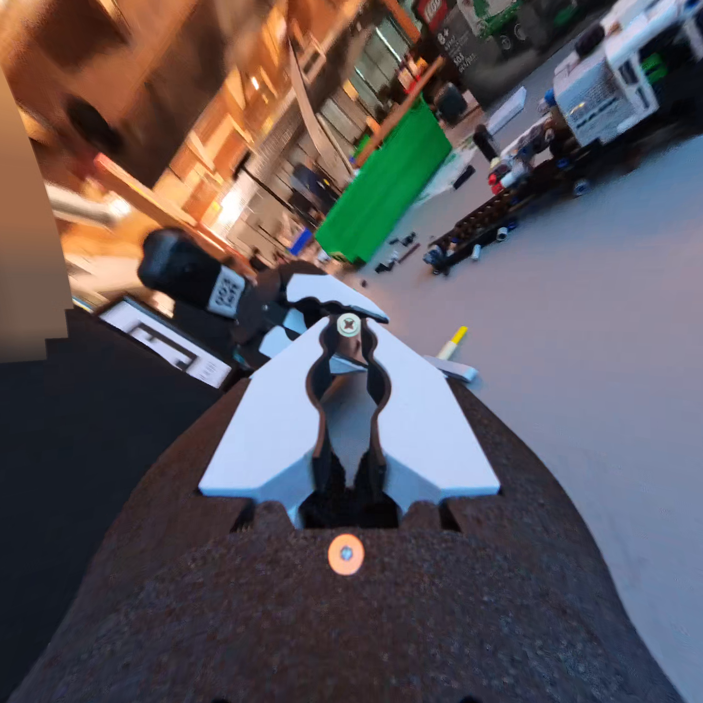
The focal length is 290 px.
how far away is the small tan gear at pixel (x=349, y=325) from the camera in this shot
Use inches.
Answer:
5.4 in.
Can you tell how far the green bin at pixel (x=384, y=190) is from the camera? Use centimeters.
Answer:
53.8 cm.
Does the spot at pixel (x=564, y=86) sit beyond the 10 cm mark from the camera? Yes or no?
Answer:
Yes.
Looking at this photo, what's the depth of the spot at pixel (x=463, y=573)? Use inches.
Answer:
1.9 in.
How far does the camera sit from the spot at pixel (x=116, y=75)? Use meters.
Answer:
2.996 m.
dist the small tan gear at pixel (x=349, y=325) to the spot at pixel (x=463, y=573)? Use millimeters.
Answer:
104 mm.
